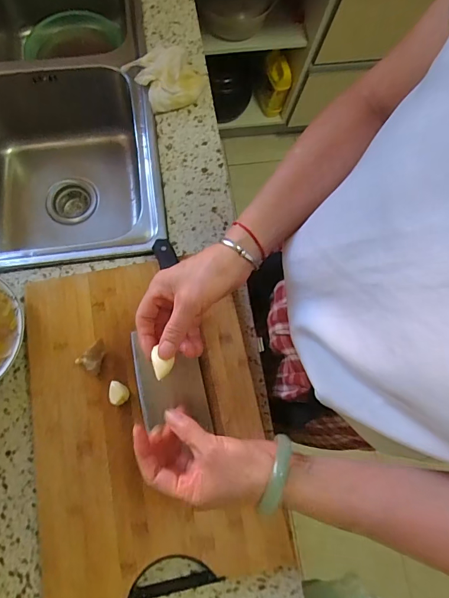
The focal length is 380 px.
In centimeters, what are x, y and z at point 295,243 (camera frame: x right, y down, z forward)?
(6.4, -5.4, 35.9)

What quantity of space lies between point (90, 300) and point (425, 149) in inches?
17.47

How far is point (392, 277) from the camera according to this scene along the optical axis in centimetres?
25.4

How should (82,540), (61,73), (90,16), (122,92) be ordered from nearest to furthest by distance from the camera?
(82,540) < (61,73) < (122,92) < (90,16)

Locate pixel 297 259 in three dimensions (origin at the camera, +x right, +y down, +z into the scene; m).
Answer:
(0.065, -0.039, 0.357)

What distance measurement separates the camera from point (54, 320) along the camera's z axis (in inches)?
20.50

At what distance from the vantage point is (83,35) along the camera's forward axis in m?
0.821

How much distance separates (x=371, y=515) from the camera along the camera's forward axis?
1.110 ft

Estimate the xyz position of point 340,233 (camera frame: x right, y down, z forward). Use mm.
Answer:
(85, -51, 291)

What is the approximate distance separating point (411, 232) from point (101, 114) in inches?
28.45

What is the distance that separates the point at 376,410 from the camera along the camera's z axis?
0.347 metres

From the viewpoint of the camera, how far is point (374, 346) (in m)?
0.290

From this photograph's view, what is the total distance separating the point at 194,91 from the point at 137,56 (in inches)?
4.98

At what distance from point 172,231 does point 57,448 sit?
333 millimetres

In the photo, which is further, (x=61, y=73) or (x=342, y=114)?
(x=61, y=73)

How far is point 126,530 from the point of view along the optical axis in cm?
48.7

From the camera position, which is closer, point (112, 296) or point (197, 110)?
point (112, 296)

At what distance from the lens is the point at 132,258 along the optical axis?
576 mm

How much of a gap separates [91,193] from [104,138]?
129 millimetres

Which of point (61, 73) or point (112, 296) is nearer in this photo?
point (112, 296)

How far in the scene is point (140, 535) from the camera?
1.601 ft

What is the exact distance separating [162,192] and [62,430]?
368 mm

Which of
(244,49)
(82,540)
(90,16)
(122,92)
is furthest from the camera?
(244,49)
